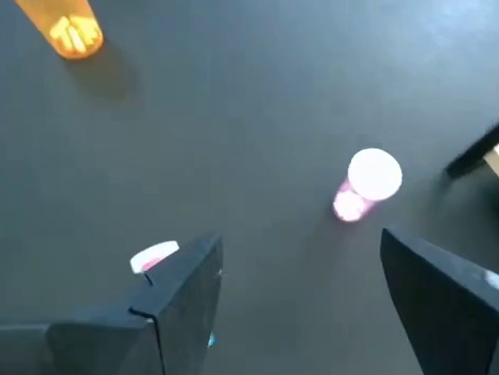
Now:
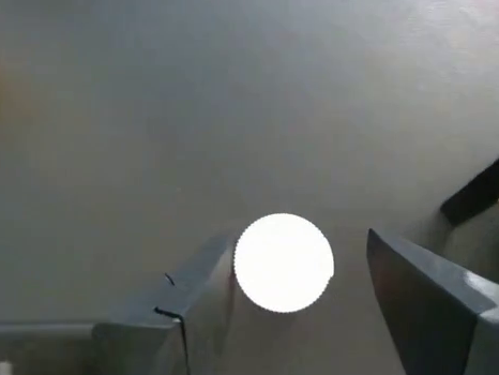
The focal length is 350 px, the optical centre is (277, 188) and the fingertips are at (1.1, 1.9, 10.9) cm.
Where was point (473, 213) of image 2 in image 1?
[467, 168]
